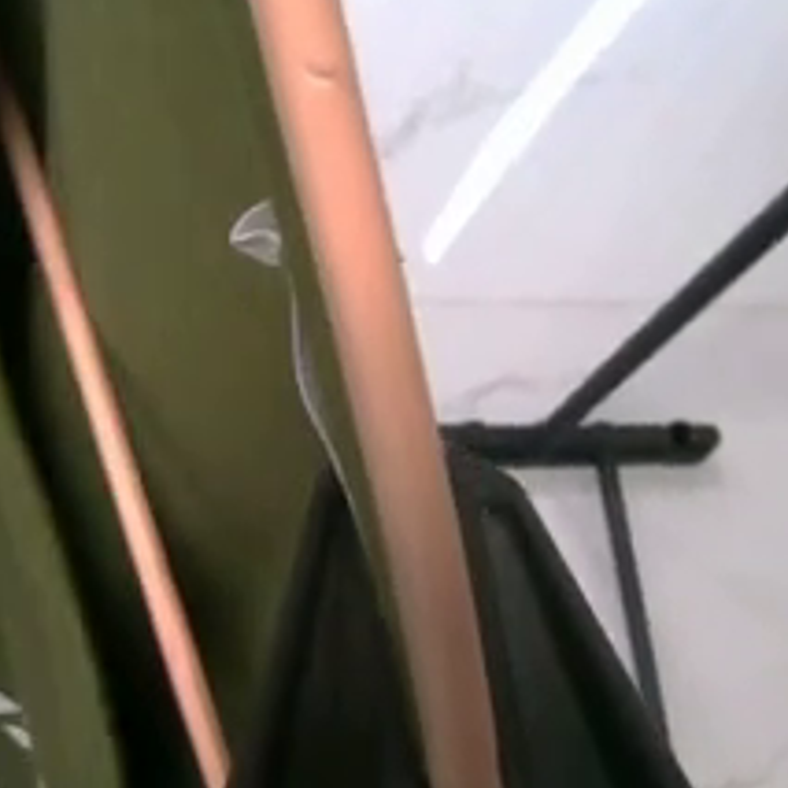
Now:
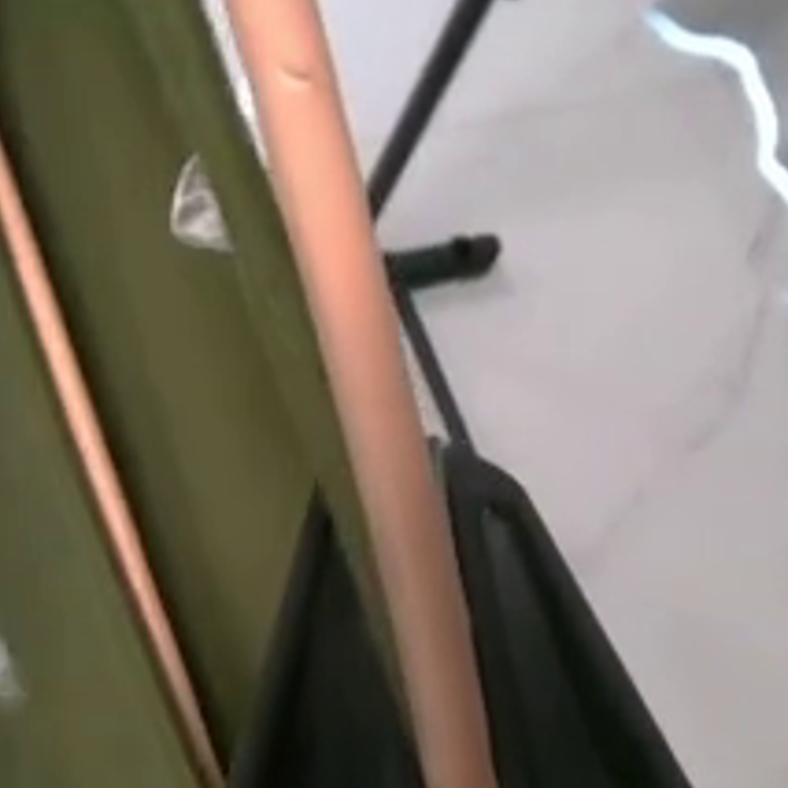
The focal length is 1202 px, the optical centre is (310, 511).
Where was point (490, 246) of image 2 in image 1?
[708, 435]
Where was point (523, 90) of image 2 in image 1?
[773, 282]
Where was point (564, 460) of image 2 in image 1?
[740, 676]
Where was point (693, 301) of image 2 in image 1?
out of view
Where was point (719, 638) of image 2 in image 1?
out of view
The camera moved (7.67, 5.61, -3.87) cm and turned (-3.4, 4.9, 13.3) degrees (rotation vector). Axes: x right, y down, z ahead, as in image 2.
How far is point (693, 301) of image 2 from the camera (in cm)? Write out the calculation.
Same point in image 1: out of view, so can't triangulate
Depth by eye ≈ 138.4 cm
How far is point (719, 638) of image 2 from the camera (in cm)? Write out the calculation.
Same point in image 1: out of view, so can't triangulate
Depth by eye ≈ 125.1 cm
